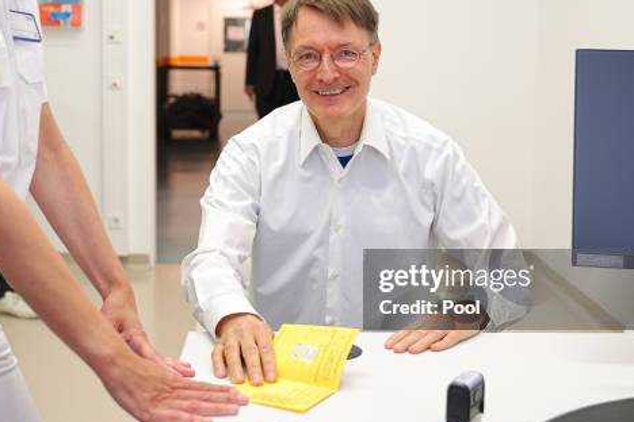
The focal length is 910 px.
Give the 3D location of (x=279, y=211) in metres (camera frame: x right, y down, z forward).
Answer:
(-0.09, 0.00, 2.21)

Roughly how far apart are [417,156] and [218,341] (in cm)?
79

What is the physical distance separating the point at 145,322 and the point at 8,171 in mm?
3221

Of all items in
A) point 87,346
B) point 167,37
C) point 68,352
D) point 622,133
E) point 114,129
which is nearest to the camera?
point 87,346

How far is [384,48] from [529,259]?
3.63m

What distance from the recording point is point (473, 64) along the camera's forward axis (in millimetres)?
5621

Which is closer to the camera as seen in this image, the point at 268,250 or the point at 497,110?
the point at 268,250

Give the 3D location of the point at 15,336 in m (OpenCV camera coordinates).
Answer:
(-1.42, 0.59, 4.28)

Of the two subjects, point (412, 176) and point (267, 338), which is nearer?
point (267, 338)

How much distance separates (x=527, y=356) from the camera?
1707 millimetres

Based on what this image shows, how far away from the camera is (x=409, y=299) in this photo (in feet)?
6.07

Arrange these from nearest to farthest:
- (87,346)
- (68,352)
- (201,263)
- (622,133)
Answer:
(87,346) → (622,133) → (201,263) → (68,352)

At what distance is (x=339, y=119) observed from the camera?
221 centimetres

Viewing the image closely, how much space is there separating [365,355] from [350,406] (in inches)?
9.4

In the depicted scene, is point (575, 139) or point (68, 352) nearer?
point (575, 139)

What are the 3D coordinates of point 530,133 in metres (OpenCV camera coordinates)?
(1.32, -0.48, 5.69)

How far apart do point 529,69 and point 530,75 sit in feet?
0.11

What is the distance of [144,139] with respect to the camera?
566cm

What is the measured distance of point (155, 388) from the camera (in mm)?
1344

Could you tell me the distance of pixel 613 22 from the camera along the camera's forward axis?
14.6 feet

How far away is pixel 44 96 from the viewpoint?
160 cm

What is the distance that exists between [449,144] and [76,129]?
3812mm

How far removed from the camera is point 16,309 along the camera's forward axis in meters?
4.62
